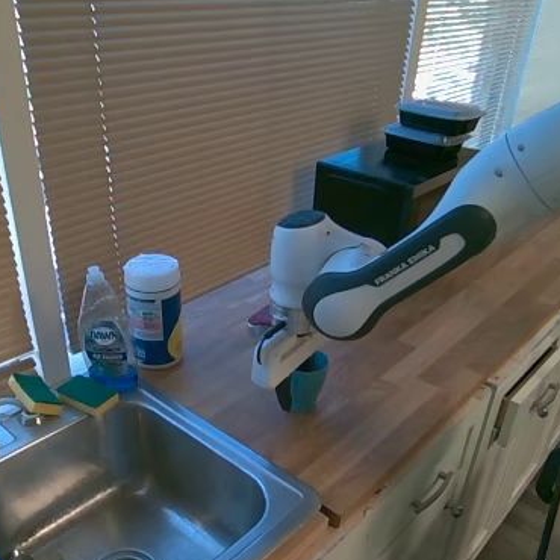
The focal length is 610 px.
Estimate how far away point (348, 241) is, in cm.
85.4
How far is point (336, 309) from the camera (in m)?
0.781
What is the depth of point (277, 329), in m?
0.926
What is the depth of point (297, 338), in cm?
95.4
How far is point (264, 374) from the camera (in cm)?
93.4
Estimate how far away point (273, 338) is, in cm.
92.6
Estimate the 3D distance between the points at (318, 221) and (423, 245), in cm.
17.5
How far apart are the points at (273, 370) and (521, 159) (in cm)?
43.3
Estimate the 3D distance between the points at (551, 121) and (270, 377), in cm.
48.8
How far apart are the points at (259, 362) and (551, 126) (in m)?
0.481
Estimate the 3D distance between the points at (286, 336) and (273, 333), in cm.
2.8
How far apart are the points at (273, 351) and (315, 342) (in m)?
0.124
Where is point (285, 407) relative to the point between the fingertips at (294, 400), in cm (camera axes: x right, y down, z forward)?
-1.9, 1.0, -2.6
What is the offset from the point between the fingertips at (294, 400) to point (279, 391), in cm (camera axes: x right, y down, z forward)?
-3.2, -2.1, -4.6
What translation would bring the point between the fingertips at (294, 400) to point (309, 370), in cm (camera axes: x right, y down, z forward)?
2.2, -5.5, -2.4
